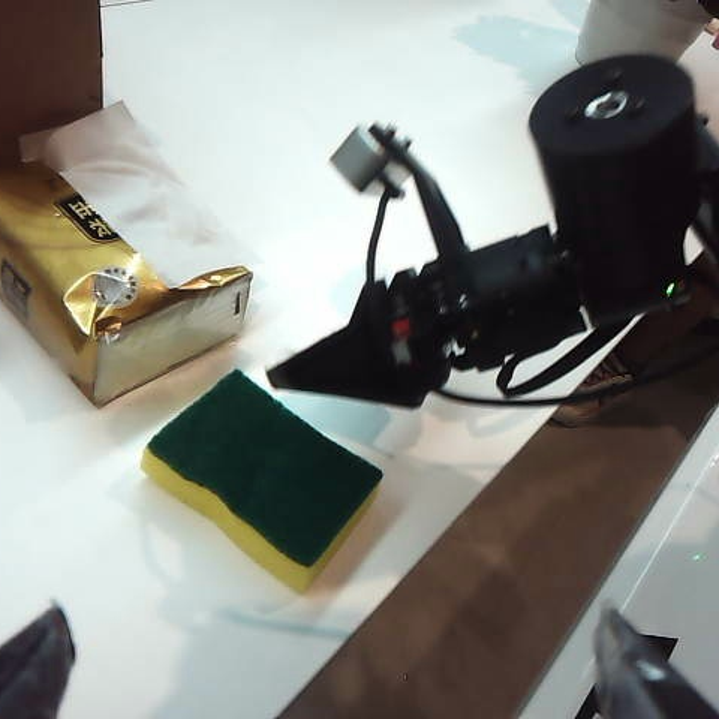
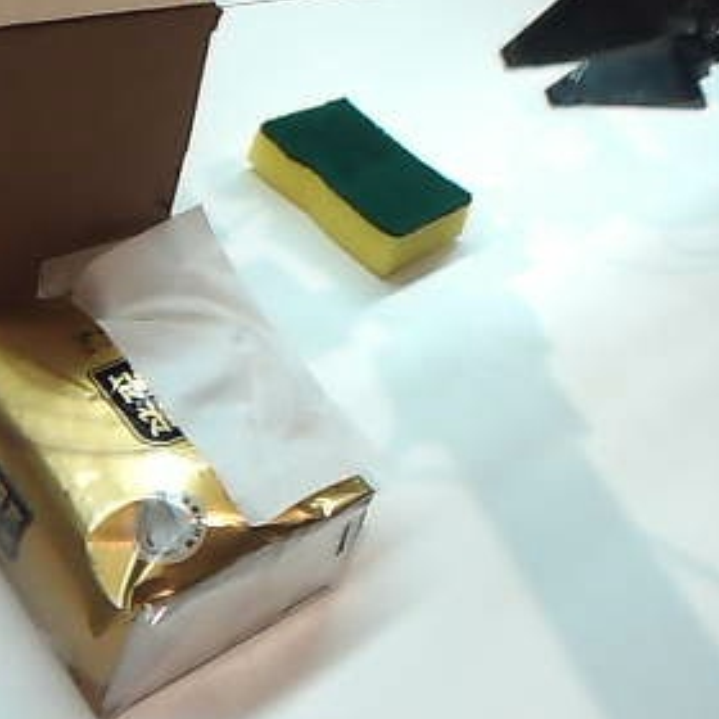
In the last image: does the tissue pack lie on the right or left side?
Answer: Left
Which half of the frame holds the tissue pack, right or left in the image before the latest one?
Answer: Left
